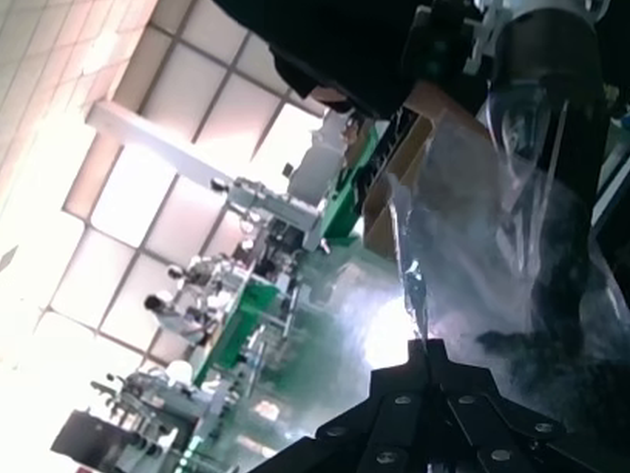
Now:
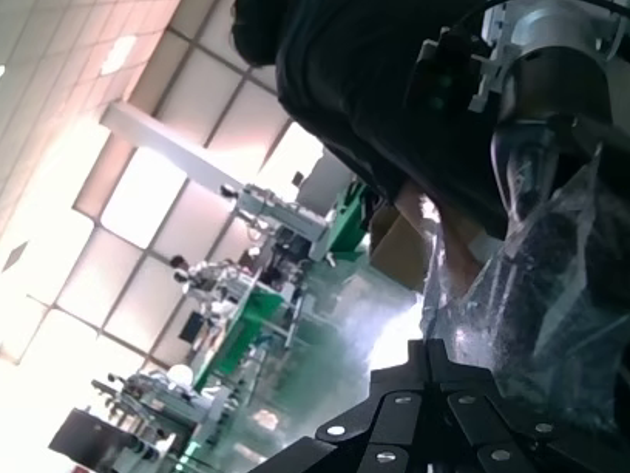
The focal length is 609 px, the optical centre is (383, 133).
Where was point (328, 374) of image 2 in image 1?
[327, 363]
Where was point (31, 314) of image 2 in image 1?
[26, 318]
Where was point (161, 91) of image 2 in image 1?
[145, 88]
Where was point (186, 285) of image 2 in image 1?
[180, 281]
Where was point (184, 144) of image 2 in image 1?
[171, 141]
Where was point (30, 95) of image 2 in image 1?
[12, 96]
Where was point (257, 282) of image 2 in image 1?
[251, 274]
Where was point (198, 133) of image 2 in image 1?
[185, 129]
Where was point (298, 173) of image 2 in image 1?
[288, 165]
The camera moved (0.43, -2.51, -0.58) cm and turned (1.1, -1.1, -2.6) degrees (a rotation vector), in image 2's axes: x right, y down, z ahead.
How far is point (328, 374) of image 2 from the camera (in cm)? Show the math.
Same point in image 1: (327, 363)
Lens distortion: small
Corrected for the turn = (327, 363) rotated by (-1.1, 1.1, 2.6) degrees = (328, 374)
Parallax in x = 328 - 328 = 0 px, too small to triangulate
Depth by eye ~ 508.8 cm
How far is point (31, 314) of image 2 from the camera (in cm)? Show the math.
Same point in image 1: (26, 318)
Lens distortion: small
Corrected for the turn = (26, 318) rotated by (-1.1, 1.1, 2.6) degrees = (31, 313)
Parallax in y = 313 - 314 = -1 px, too small to triangulate
Depth by eye ~ 722.8 cm
